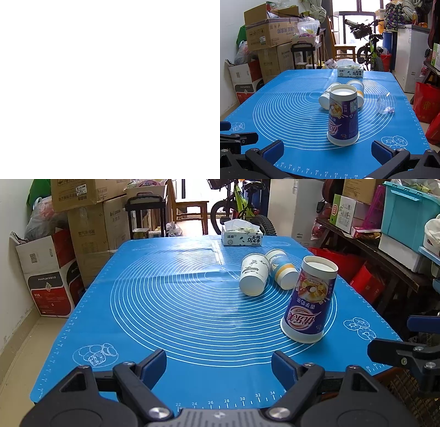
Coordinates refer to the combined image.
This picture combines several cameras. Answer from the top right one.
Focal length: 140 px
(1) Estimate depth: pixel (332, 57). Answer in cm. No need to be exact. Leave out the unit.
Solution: 222
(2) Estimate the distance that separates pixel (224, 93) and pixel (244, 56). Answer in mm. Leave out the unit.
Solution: 448
